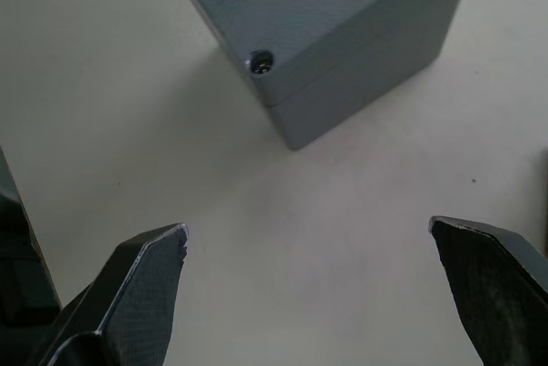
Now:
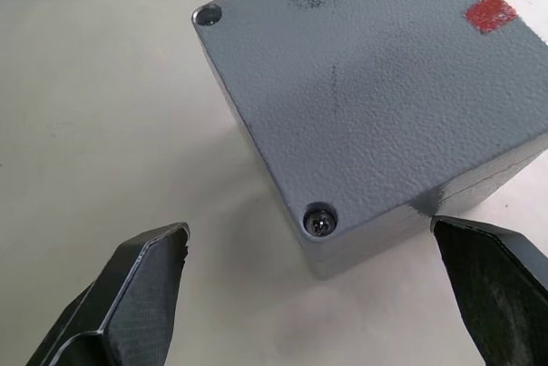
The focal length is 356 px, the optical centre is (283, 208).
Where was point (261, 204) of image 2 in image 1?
[241, 100]
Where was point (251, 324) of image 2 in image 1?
[243, 189]
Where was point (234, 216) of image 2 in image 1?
[221, 112]
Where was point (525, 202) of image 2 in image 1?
[456, 60]
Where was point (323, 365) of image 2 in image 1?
[301, 210]
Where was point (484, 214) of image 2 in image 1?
[423, 77]
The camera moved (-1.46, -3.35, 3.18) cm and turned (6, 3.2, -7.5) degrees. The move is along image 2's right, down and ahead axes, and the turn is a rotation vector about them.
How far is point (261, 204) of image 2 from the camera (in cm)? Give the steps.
Same point in image 1: (241, 100)
Lens distortion: small
Corrected for the turn = (241, 100) rotated by (-6, -3.2, 7.5) degrees = (234, 133)
Parallax in y = 133 - 204 = -71 px
Pixels from centre = 133 - 208 = -75 px
Depth = (focal length · move down - pixels from centre · move ahead) / parallax = (356 · (-3.35) - (-75) · 3.18) / (-71) = (-1192.6 - (-238.5)) / (-71) = -954.1 / (-71) = 13.4 cm
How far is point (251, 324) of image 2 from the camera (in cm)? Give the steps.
Same point in image 1: (243, 189)
Lens distortion: small
Corrected for the turn = (243, 189) rotated by (-6, -3.2, 7.5) degrees = (223, 220)
Parallax in y = 220 - 324 = -104 px
Pixels from centre = 220 - 208 = 12 px
Depth = (focal length · move down - pixels from centre · move ahead) / parallax = (356 · (-3.35) - 12 · 3.18) / (-104) = (-1192.6 - 38.16) / (-104) = -1230.76 / (-104) = 11.8 cm
